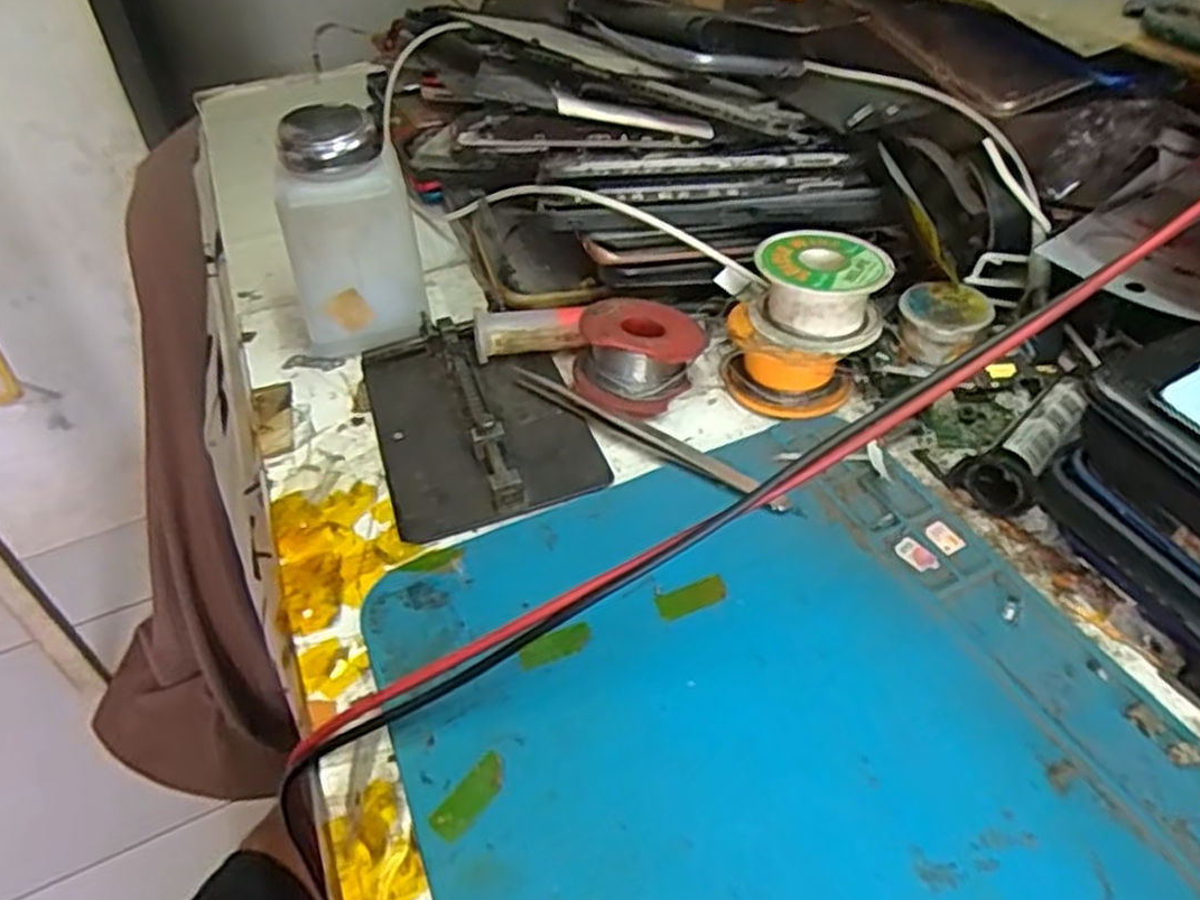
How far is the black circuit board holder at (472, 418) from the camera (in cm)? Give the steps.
Edge pixels: (391, 504), (595, 437)
True size across the line of sight ≈ 8.8 cm
Size in pixels = √((595 − 391)² + (504 − 437)²) = 215 px
Focal length ≈ 830 px
Distance from the camera = focal length × true size / size in pixels = 830 × 8.8 / 215 = 34.0 cm
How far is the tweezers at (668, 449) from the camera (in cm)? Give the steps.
Edge pixels: (516, 372), (788, 508)
True size across the line of sight ≈ 12.1 cm
Size in pixels = √((788 − 516)² + (508 − 372)²) = 304 px
Distance from the camera = focal length × true size / size in pixels = 830 × 12.1 / 304 = 33.0 cm
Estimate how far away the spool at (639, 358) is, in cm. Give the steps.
Edge pixels: (575, 357), (698, 356)
True size across the line of sight ≈ 5.2 cm
Size in pixels = √((698 − 575)² + (357 − 356)²) = 123 px
Distance from the camera = focal length × true size / size in pixels = 830 × 5.2 / 123 = 35.1 cm
